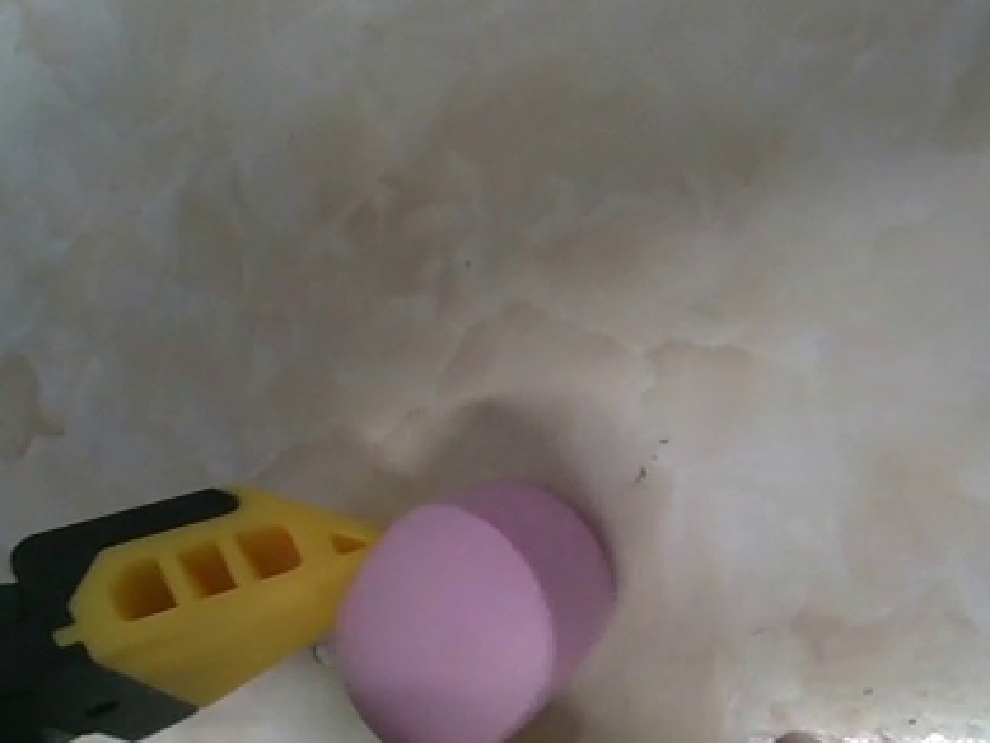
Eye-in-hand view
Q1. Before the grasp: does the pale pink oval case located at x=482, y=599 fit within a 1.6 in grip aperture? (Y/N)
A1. N.

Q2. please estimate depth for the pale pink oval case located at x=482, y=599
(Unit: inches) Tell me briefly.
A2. 6.6 in from the camera.

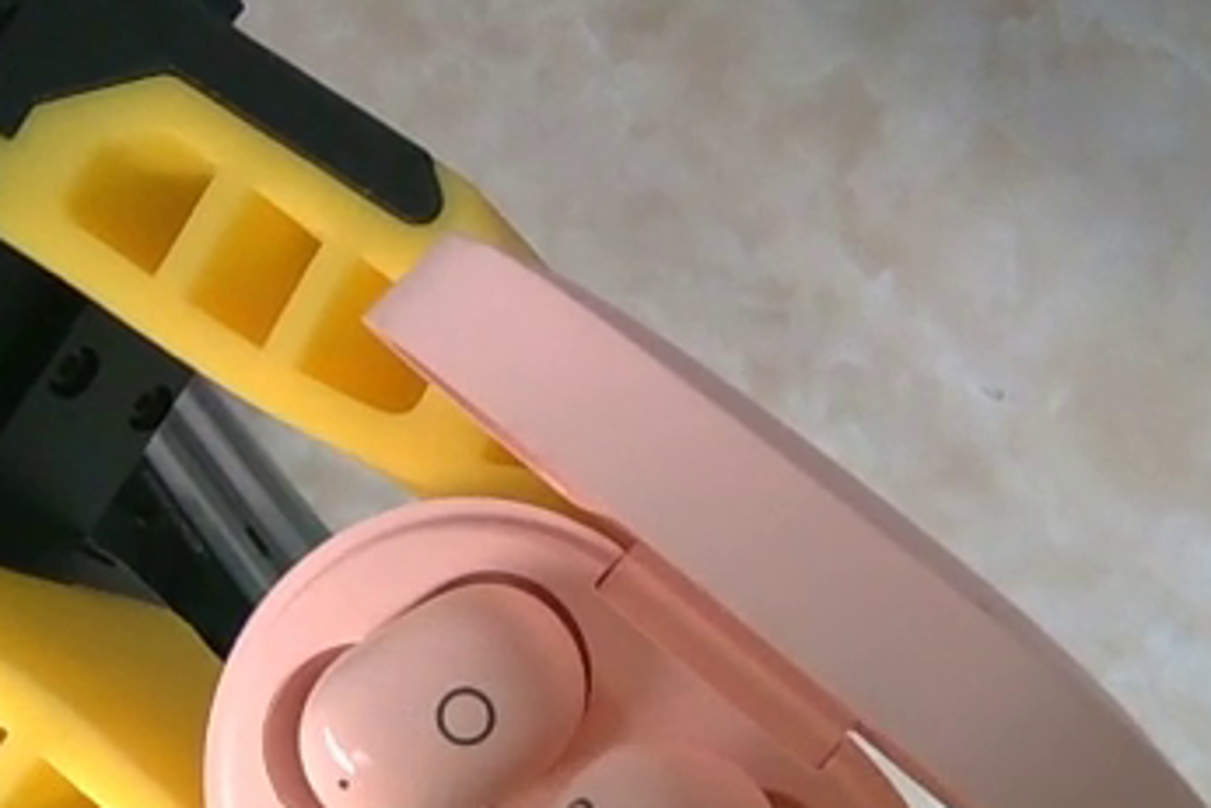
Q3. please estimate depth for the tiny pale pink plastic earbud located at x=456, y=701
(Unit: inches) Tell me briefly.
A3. 3.8 in from the camera.

